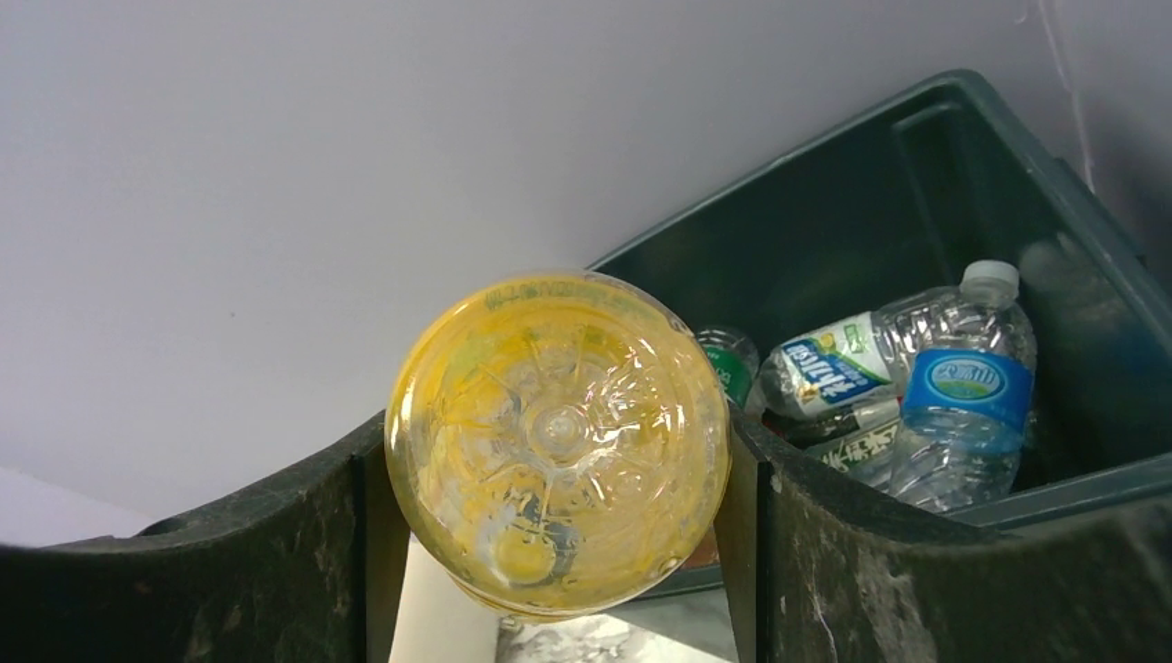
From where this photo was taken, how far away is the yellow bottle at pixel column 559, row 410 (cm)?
Looks like 11.1 centimetres.

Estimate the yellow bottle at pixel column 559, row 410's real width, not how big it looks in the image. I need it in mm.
I'd put it at 62 millimetres.

